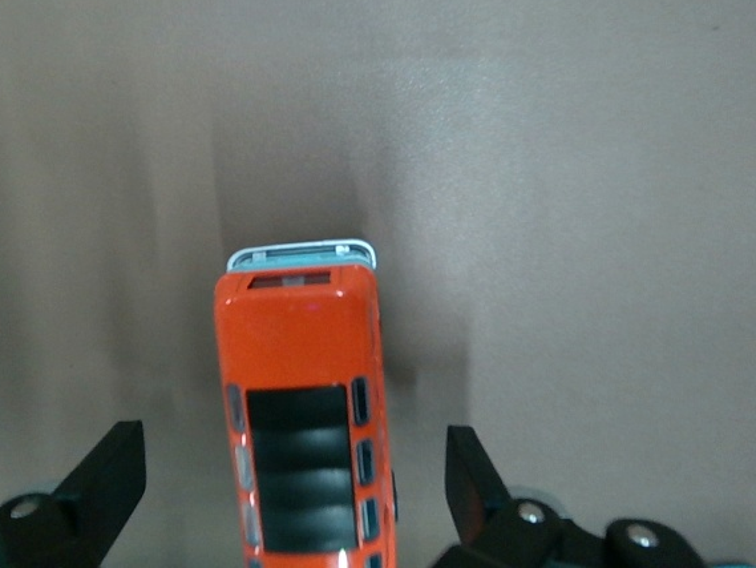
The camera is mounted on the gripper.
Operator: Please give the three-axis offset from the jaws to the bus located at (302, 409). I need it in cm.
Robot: Right 0.2cm, up 2.3cm, back 3.0cm.
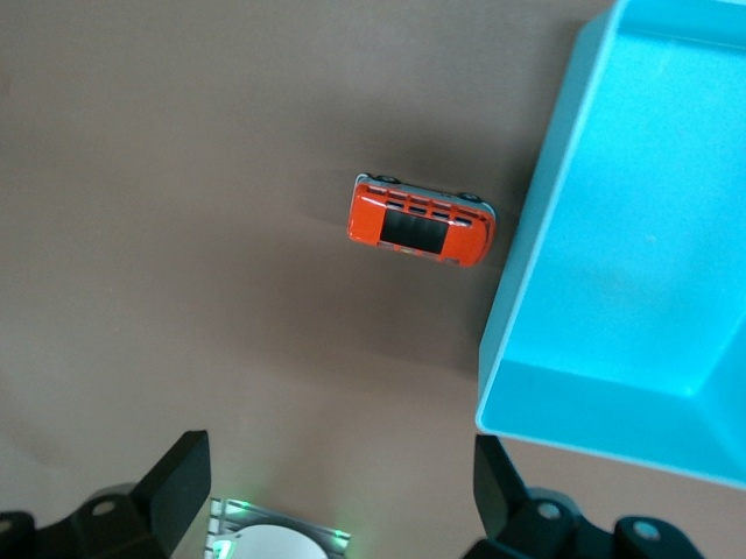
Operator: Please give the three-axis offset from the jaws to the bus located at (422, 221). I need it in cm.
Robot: Right 4.8cm, up 8.4cm, forward 18.9cm.
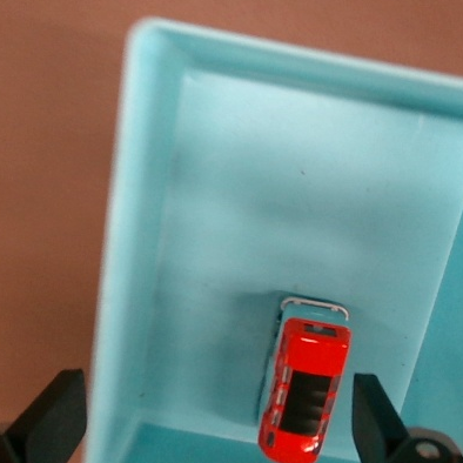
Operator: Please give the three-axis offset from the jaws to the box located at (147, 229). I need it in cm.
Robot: Left 6.1cm, up 3.5cm, forward 15.5cm.
